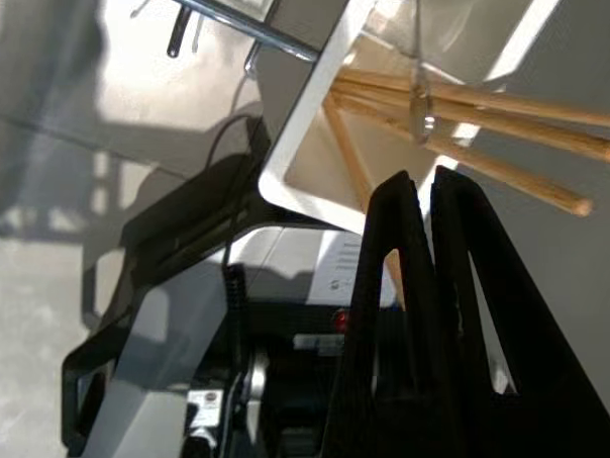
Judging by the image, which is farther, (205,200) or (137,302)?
(205,200)

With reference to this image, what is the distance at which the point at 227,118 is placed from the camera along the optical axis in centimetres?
87.4

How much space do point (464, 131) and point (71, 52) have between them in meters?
0.638

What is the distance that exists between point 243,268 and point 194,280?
5.2 cm

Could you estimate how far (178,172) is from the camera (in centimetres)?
90.0

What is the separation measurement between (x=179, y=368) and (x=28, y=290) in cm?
33.0

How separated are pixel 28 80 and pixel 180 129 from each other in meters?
0.181

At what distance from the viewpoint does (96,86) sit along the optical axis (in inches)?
32.41

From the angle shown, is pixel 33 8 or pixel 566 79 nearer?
pixel 566 79

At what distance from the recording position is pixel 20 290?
0.954m

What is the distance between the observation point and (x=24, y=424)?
1078 millimetres

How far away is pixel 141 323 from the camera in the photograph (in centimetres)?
72.6

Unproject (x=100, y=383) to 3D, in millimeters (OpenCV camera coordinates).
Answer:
(-233, 178, 778)

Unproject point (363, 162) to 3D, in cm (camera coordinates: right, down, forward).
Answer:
(2.8, -3.2, 31.4)

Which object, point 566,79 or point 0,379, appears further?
point 0,379

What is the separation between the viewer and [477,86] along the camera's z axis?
0.910 ft

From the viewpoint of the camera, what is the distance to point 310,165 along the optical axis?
299 mm
